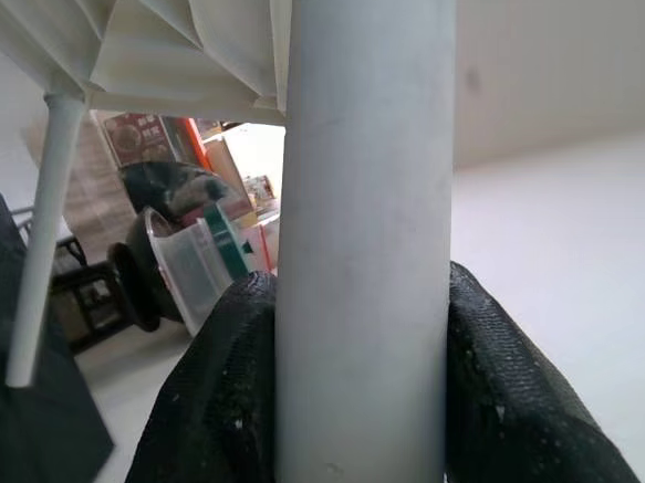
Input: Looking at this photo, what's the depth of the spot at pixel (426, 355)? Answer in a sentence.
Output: The depth at the spot at pixel (426, 355) is 2.6 inches.
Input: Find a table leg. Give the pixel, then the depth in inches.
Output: (364, 190), 2.6 inches
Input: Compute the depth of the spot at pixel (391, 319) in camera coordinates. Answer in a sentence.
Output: Measured from the camera, the spot at pixel (391, 319) is 2.5 inches away.
